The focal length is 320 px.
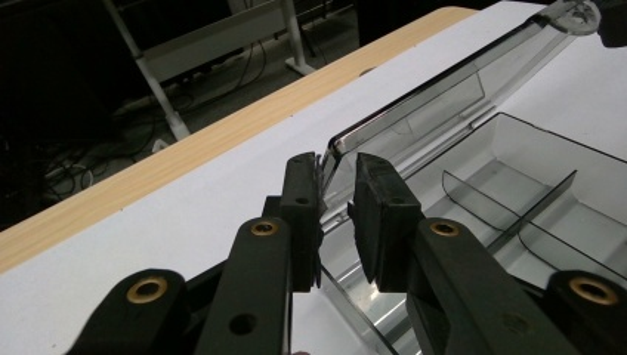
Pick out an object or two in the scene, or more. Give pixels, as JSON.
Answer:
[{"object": "lid", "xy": [444, 96]}]

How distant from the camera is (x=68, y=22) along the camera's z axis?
1.32 metres

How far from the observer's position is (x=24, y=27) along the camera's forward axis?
1.06m

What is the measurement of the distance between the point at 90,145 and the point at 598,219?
6.231 feet

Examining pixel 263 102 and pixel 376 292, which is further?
pixel 263 102

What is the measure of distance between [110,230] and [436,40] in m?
0.45

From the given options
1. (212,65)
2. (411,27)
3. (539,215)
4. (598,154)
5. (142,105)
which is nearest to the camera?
(598,154)

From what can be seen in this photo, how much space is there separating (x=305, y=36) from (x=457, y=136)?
2.11 metres

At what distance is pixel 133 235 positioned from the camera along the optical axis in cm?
27.9

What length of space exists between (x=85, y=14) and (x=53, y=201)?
796mm

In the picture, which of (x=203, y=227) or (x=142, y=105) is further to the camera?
(x=142, y=105)

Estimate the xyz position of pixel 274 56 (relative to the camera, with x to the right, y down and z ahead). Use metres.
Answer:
(-0.243, -0.744, 1.974)

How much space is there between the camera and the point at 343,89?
387mm

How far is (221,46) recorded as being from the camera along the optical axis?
1.52 metres

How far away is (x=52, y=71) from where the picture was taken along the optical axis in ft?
3.82

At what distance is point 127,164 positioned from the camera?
1.42 m

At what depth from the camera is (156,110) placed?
1734mm

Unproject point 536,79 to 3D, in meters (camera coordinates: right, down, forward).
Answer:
(0.236, -0.105, 0.337)
